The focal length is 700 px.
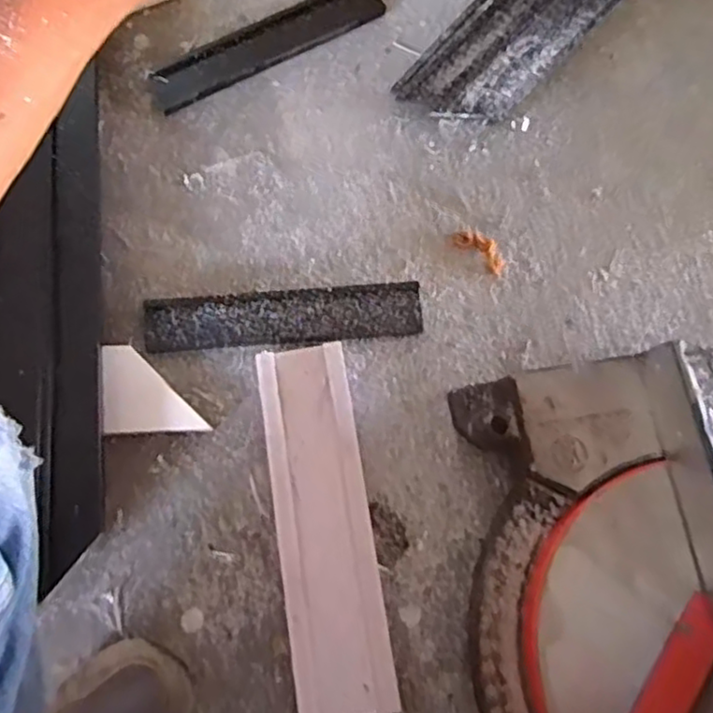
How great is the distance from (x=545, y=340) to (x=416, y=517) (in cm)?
19.6

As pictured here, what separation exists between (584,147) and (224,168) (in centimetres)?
36.1

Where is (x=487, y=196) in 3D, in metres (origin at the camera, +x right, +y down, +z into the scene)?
(0.126, -0.158, 0.674)

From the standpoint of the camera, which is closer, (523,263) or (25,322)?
(25,322)

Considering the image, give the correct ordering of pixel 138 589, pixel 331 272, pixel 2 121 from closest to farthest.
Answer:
pixel 2 121
pixel 138 589
pixel 331 272

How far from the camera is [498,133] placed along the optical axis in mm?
690

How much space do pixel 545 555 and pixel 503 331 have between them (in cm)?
19.7

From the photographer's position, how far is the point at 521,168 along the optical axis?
68.3 cm

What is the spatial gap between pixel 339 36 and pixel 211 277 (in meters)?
0.29

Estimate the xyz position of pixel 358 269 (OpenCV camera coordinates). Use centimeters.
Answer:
(0.1, -8.5, 65.3)

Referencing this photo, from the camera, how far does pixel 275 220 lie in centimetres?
66.0

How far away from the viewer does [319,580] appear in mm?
559

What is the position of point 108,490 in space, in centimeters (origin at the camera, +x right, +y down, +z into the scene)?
(-20.9, 10.9, 59.9)

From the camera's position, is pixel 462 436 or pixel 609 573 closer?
pixel 609 573

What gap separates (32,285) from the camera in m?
0.59

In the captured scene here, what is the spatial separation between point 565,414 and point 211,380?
29.9 cm

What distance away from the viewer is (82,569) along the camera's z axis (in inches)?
23.19

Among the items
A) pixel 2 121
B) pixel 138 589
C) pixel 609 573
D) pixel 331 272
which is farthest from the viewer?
pixel 331 272

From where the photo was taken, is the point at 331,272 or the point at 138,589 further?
the point at 331,272

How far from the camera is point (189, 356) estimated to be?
632mm

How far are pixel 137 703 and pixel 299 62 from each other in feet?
1.90

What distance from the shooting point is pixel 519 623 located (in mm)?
551

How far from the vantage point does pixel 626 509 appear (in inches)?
21.99
